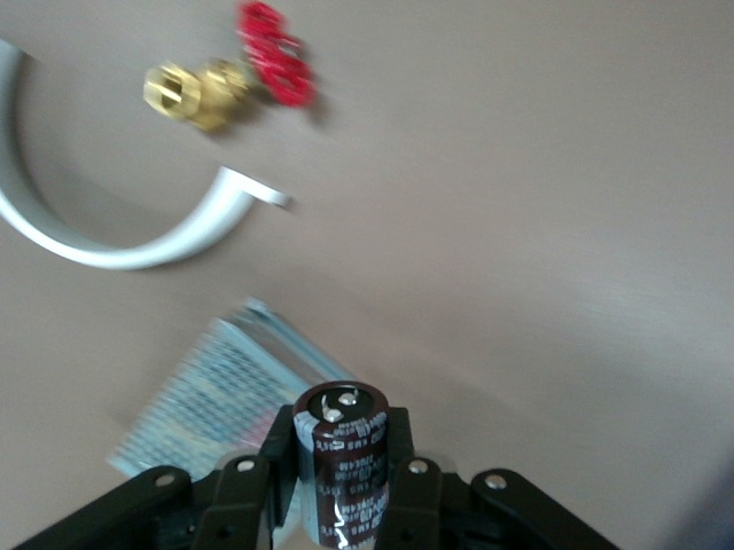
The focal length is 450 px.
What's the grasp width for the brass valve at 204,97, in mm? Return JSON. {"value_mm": 30}
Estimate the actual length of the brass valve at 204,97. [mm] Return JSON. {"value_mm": 50}
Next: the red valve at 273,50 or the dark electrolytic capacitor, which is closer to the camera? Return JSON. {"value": "dark electrolytic capacitor"}
